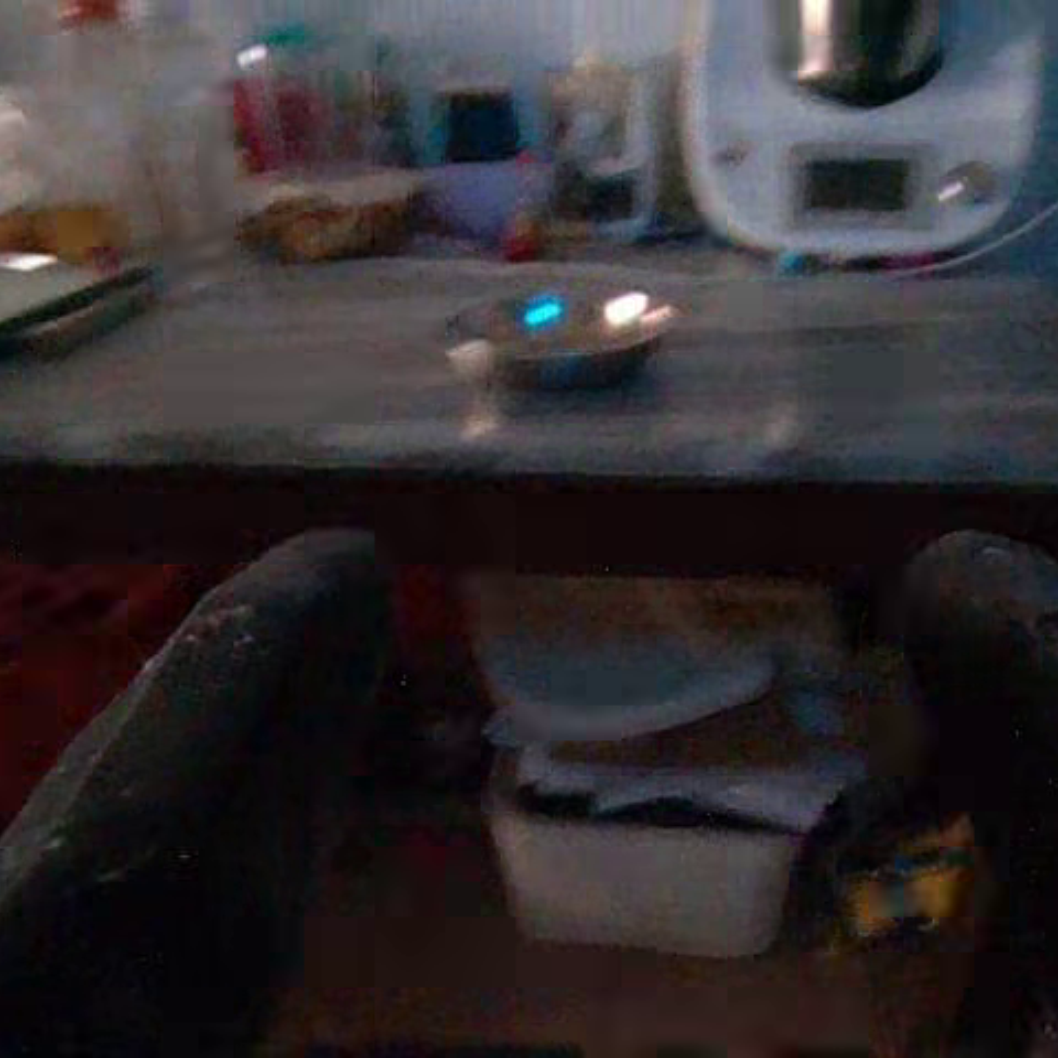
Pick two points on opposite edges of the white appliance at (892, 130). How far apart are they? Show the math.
True span ≈ 27.7 cm
Endpoints: (686, 130), (1037, 130)
Span in pixels = 1037 - 686 = 351 px
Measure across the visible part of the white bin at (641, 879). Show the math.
True span ≈ 29.9 cm
Endpoints: (495, 838), (779, 918)
Span in pixels = sqrt((779 - 495)^2 + (918 - 838)^2) = 295 px
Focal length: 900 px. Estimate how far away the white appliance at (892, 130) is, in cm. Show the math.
Distance = focal length * true span / span in pixels = 900 * 27.7 / 351 = 71.0 cm
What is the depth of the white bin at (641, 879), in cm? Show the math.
Distance = focal length * true span / span in pixels = 900 * 29.9 / 295 = 91.2 cm
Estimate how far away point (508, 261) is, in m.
0.77
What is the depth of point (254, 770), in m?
0.06
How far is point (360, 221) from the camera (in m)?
0.78
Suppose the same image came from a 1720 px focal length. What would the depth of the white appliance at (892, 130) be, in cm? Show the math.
Distance = focal length * true span / span in pixels = 1720 * 27.7 / 351 = 135.7 cm
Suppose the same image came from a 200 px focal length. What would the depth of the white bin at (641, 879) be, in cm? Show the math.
Distance = focal length * true span / span in pixels = 200 * 29.9 / 295 = 20.3 cm
